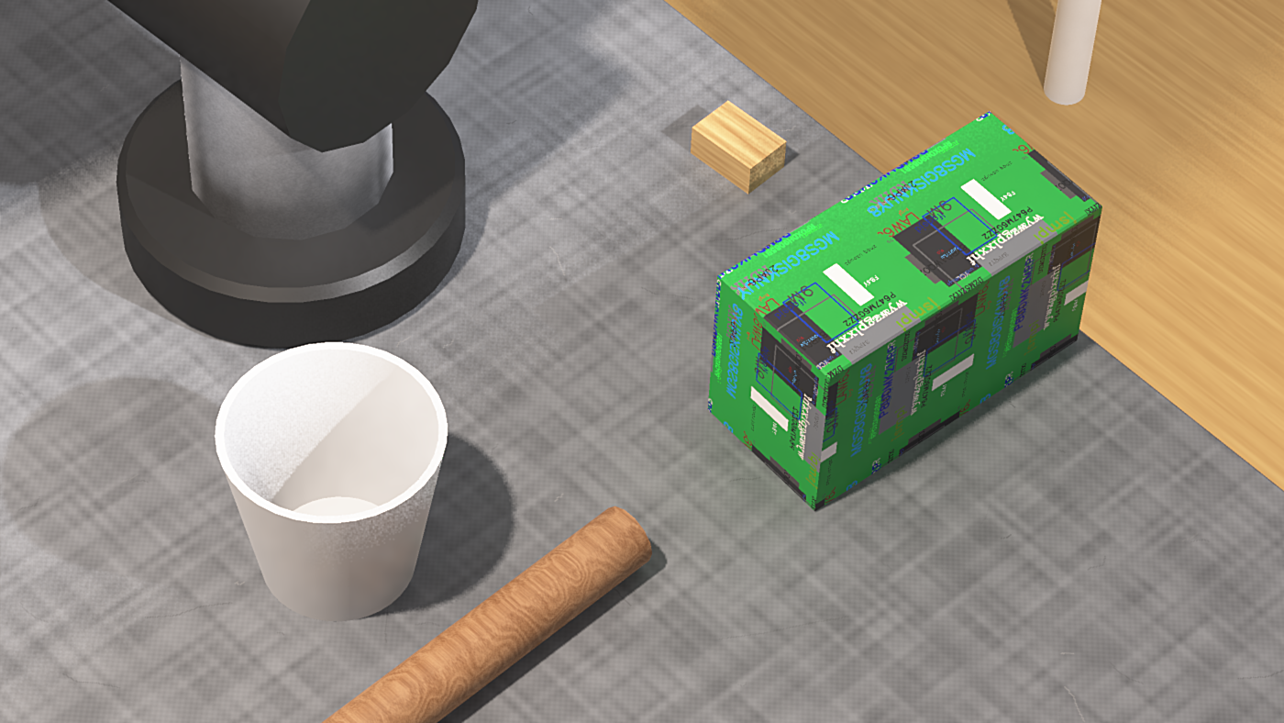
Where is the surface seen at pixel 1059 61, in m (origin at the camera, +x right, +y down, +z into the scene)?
(0.278, -0.200, 2.420)

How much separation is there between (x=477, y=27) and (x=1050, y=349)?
0.29 metres

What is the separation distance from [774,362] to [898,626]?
0.356 ft

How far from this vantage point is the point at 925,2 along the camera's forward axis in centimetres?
250.6

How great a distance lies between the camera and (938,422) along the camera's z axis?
55.61 inches

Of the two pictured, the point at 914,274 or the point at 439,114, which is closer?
the point at 914,274

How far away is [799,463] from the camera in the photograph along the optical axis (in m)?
1.38

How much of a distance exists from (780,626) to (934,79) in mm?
1150

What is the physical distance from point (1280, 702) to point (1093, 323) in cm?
99.6

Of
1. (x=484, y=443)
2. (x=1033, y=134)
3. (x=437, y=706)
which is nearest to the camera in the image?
(x=437, y=706)

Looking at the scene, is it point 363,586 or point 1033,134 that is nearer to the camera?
point 363,586

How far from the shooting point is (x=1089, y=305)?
2333mm

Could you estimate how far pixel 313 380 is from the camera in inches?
52.90

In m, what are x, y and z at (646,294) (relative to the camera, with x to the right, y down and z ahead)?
(0.002, -0.027, 1.459)

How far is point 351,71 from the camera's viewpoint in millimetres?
1336

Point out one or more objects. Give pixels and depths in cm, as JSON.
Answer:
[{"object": "block", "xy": [737, 147], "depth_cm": 149.1}]

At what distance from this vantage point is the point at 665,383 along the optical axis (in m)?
1.43

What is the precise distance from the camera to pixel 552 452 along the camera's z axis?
1405mm
